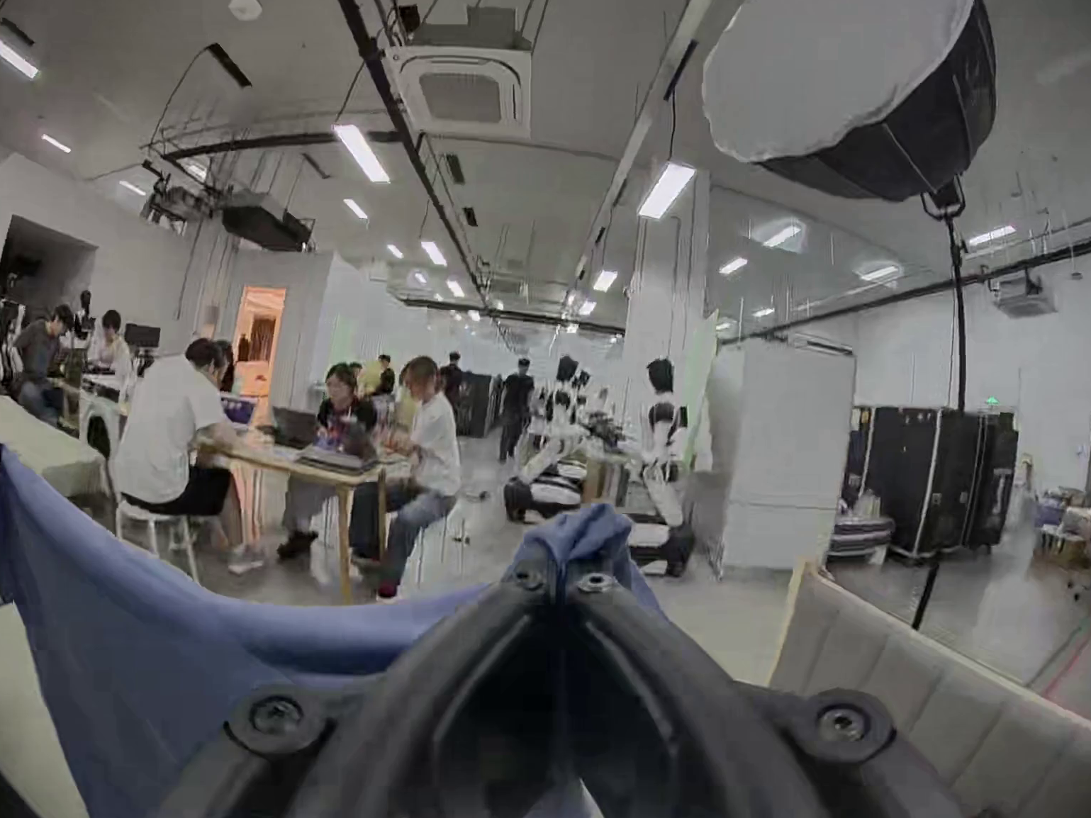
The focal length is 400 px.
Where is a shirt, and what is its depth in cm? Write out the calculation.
Position in the image: (434, 424)
Edge pixels: (432, 396), (437, 493)
Size in the image = √((437 - 432)² + (493 - 396)²) = 97 px
Actual size ≈ 53.2 cm
Distance from the camera = focal length · actual size / size in the image = 400 · 53.2 / 97 = 219.4 cm
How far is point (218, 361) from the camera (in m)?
1.503
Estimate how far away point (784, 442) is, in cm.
269.2
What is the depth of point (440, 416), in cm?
210.9
